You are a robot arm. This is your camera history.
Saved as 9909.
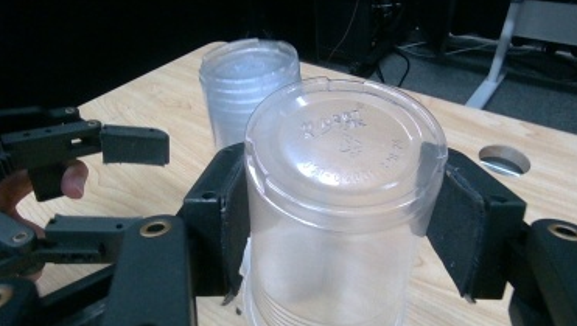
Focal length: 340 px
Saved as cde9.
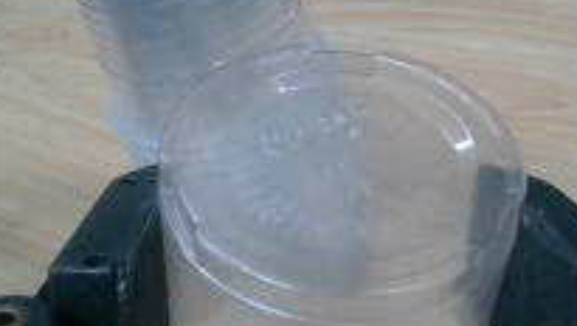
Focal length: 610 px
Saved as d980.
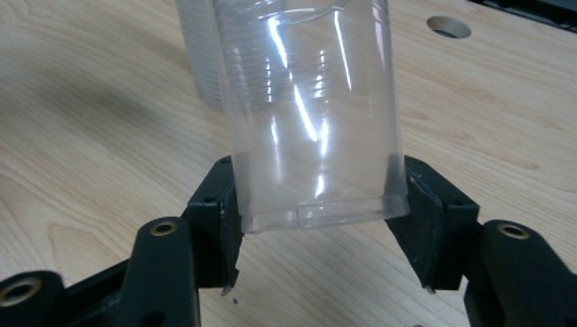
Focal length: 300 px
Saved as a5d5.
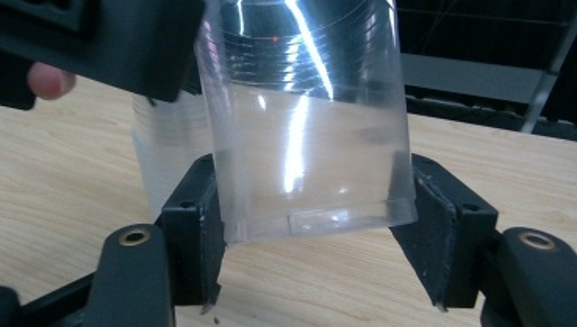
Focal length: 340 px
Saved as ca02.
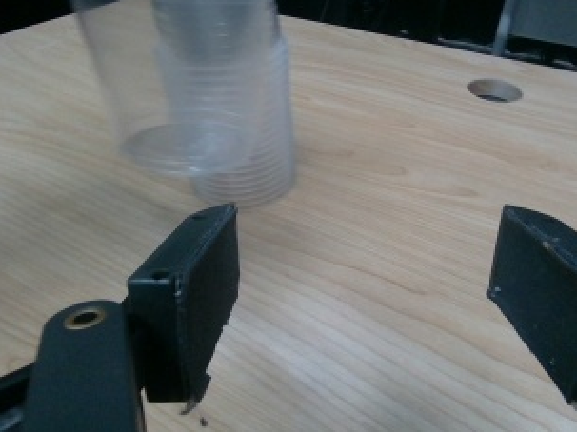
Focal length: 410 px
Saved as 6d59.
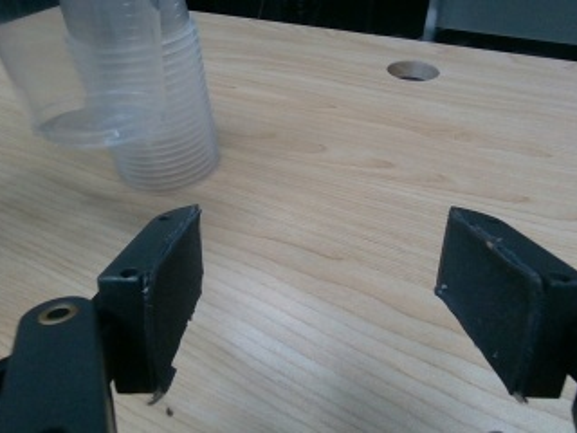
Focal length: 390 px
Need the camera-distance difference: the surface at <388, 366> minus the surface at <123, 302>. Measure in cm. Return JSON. {"value_cm": 9.6}
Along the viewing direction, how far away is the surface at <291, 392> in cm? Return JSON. {"value_cm": 15.7}
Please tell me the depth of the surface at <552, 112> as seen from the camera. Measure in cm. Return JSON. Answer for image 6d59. {"value_cm": 31.8}
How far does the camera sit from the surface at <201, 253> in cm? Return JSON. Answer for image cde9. {"value_cm": 7.8}
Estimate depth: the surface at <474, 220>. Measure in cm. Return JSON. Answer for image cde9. {"value_cm": 8.2}
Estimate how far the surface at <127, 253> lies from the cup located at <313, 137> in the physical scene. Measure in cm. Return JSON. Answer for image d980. {"value_cm": 13.4}
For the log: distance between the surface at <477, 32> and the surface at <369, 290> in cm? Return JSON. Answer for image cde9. {"value_cm": 29.7}
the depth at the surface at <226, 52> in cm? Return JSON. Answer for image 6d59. {"value_cm": 43.0}
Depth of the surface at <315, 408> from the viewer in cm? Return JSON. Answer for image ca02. {"value_cm": 16.9}
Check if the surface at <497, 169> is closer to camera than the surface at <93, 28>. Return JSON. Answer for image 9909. {"value": true}
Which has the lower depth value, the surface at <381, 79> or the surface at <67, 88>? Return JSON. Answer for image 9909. {"value": "surface at <67, 88>"}
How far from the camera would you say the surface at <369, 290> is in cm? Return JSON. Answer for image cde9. {"value_cm": 7.4}
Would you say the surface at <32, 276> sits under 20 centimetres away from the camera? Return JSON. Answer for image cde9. {"value": false}
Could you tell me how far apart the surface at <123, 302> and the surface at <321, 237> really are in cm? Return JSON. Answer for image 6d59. {"value_cm": 15.9}
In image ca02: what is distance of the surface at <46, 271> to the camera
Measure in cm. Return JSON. {"value_cm": 23.4}
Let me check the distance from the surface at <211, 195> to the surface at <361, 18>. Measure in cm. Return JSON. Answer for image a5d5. {"value_cm": 5.7}
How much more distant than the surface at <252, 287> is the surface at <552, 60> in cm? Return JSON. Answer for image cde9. {"value_cm": 23.4}
